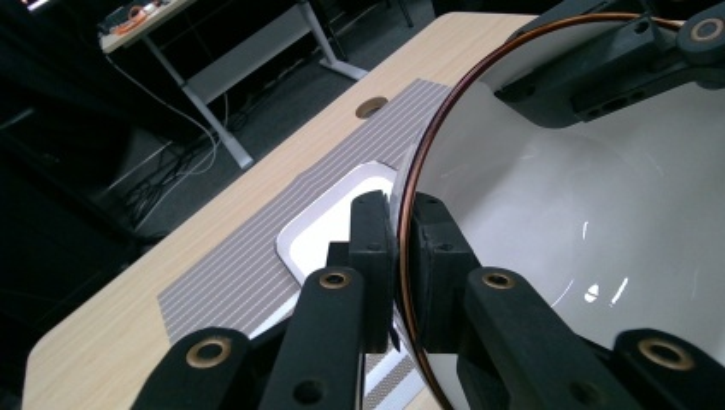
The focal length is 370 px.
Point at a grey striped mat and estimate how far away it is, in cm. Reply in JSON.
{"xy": [231, 274], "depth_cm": 41.7}
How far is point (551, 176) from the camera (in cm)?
13.8
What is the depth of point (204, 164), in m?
2.03
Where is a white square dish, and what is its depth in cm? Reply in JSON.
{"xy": [320, 234], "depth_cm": 40.0}
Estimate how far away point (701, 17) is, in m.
0.08
